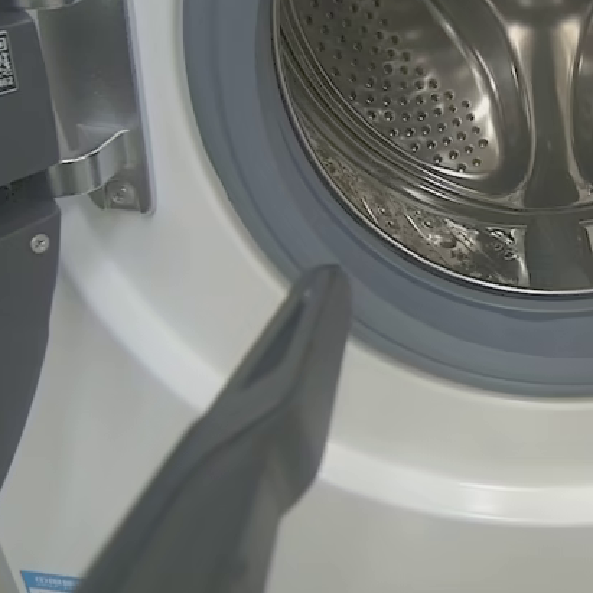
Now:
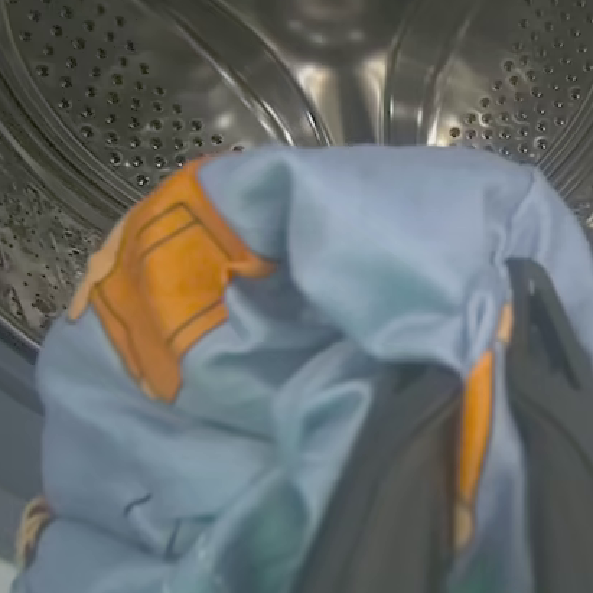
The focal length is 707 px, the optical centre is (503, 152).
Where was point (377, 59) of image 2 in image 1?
[571, 22]
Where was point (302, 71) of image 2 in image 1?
[510, 28]
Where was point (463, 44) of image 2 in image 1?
out of view
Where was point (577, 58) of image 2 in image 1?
out of view
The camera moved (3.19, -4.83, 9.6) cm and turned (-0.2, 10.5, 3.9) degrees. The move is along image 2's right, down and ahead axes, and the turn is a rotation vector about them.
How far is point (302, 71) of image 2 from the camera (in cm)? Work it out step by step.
Match in image 1: (510, 28)
Lens distortion: small
With the camera's turn undone = (510, 28) rotated by (0.2, -10.5, -3.9) degrees = (370, 28)
Parallax in x = 370 - 302 = 68 px
Pixels from centre = 370 - 503 = -133 px
Depth = (focal length * move right - pixels from centre * move ahead) / parallax = (707 * 3.19 - (-133) * 9.6) / 68 = (2255.33 - (-1276.8)) / 68 = 3532.13 / 68 = 51.9 cm
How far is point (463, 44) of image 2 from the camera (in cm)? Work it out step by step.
Match in image 1: out of view, so can't triangulate
Depth ≈ 52.9 cm
